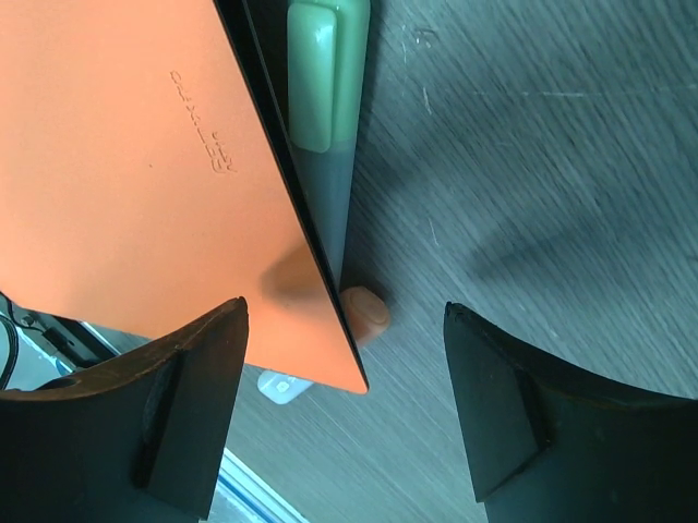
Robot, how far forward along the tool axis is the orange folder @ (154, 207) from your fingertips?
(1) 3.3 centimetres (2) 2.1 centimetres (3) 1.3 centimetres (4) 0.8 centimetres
1
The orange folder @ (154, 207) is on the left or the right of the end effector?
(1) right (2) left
2
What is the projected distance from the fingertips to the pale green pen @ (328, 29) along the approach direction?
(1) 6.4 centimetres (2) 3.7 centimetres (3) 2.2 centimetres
2
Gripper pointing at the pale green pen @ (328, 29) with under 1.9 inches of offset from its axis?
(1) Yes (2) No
2
